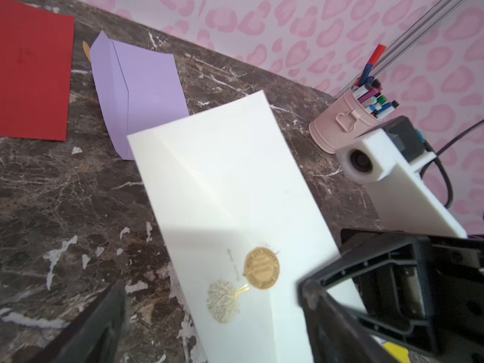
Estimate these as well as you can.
Camera distance of the gold seal at (x=262, y=268)?
Answer:
13.9 cm.
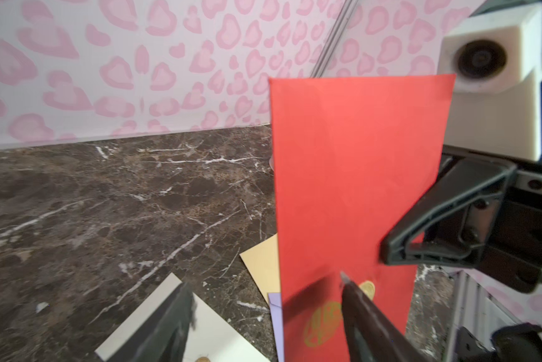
Camera distance of the red envelope?
Answer:
8.3 cm.
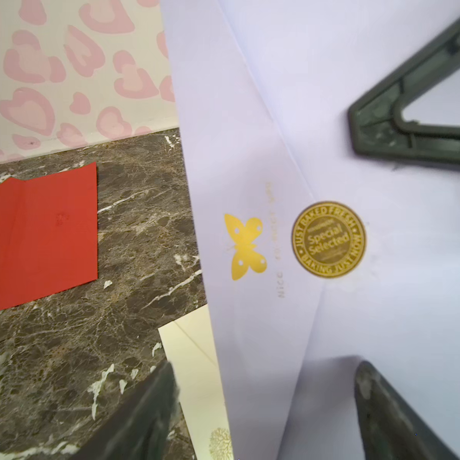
Camera distance of the gold butterfly?
Answer:
9.5 cm.
